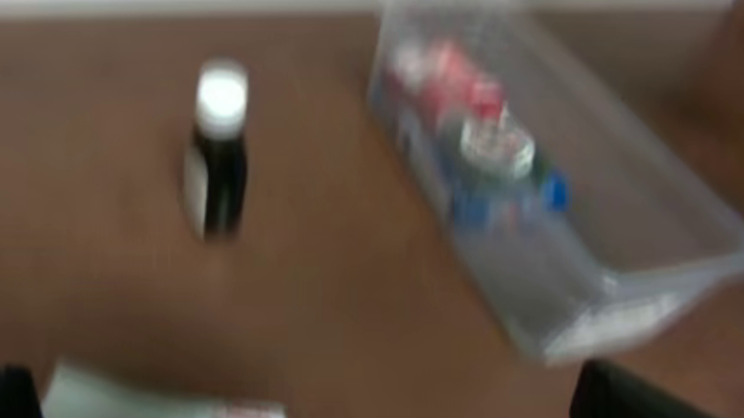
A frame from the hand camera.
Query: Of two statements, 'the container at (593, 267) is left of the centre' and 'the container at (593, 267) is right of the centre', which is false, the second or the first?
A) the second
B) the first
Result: B)
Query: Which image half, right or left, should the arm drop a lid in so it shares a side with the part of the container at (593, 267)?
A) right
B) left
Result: A)
